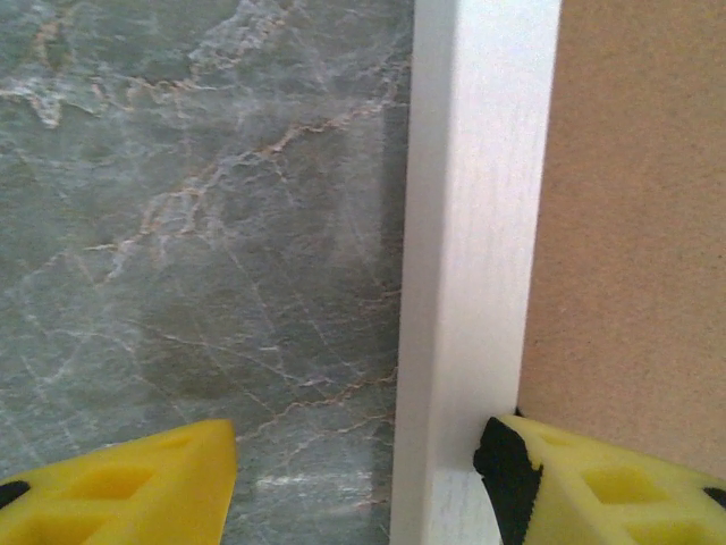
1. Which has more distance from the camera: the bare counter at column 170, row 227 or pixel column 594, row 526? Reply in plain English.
My answer is the bare counter at column 170, row 227.
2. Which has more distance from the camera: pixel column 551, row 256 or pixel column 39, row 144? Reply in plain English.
My answer is pixel column 551, row 256.
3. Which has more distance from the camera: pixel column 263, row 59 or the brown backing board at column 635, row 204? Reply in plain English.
My answer is the brown backing board at column 635, row 204.
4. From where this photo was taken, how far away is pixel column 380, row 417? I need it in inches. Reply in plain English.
Estimated at 4.5 inches.
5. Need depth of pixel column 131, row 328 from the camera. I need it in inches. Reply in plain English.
About 3.8 inches from the camera.
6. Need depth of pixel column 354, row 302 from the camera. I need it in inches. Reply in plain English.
About 4.1 inches.
